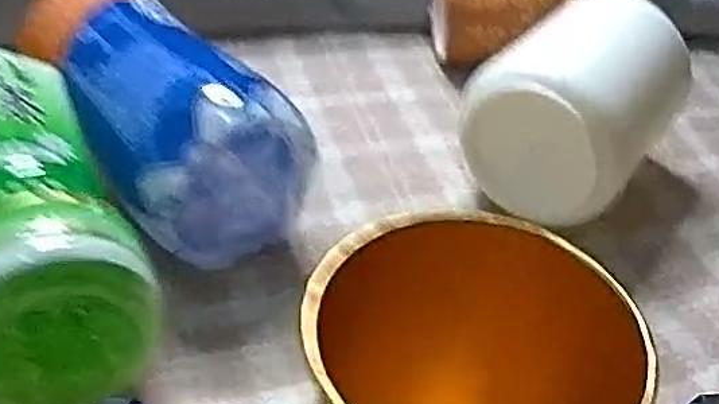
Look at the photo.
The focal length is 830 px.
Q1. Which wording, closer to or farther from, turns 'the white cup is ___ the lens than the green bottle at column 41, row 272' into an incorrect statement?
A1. closer to

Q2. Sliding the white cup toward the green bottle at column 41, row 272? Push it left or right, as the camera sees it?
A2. left

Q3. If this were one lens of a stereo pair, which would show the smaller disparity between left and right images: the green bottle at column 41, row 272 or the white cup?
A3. the white cup

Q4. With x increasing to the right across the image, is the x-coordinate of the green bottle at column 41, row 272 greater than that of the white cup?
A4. no

